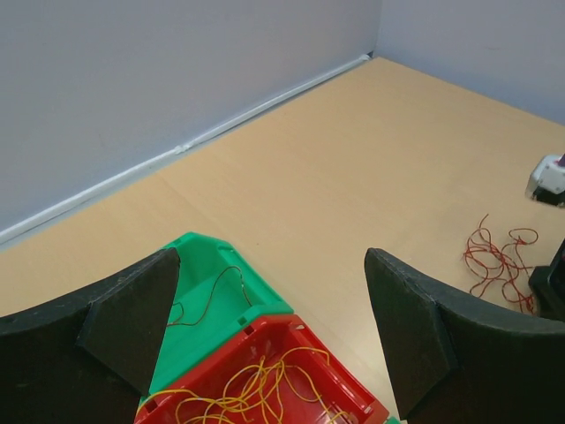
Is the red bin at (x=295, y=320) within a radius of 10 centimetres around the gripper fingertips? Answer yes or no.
No
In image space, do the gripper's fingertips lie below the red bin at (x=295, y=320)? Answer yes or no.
No
